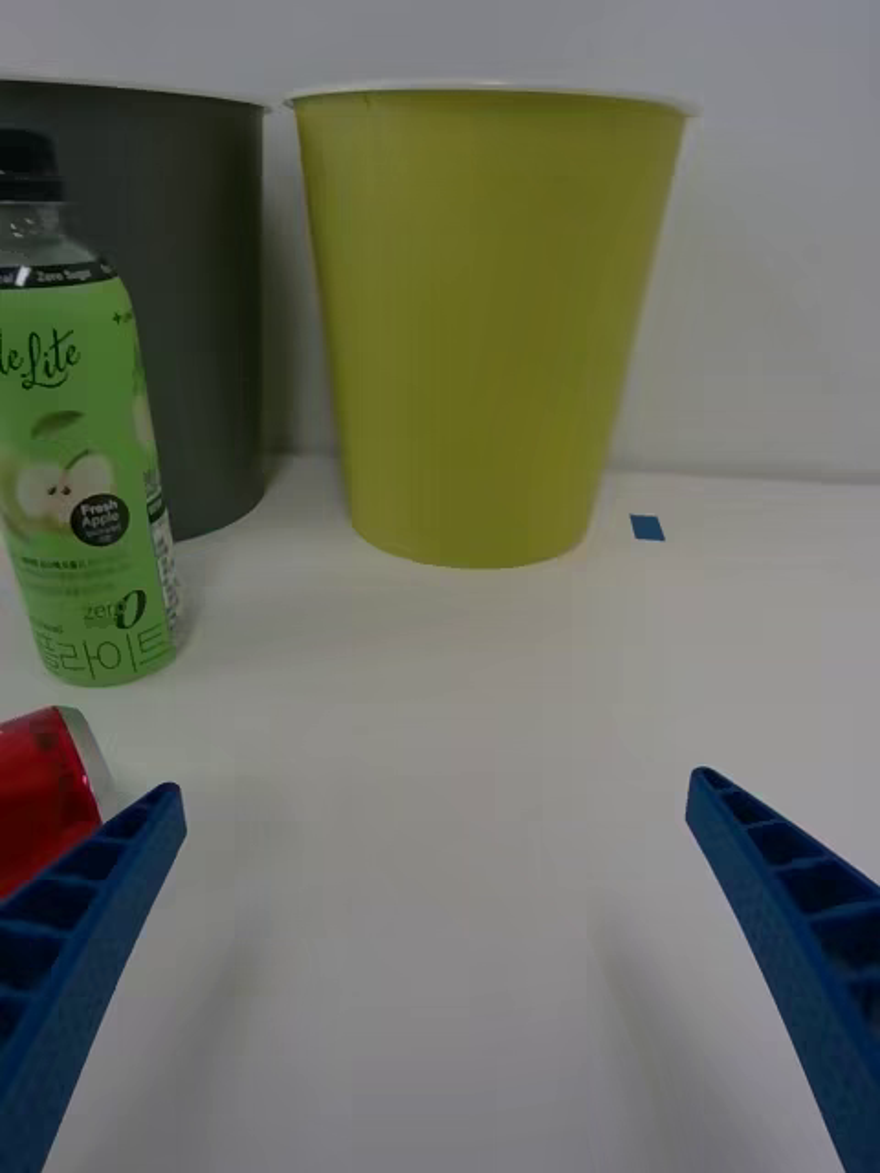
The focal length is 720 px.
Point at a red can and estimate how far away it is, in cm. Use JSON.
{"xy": [41, 792], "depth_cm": 19.7}
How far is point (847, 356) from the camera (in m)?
0.507
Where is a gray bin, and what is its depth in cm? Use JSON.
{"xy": [180, 303], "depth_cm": 36.3}
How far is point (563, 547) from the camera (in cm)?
42.9
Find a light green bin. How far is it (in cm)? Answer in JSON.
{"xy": [481, 314], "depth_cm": 33.4}
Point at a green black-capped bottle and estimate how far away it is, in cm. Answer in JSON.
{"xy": [87, 473], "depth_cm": 26.5}
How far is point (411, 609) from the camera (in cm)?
37.1
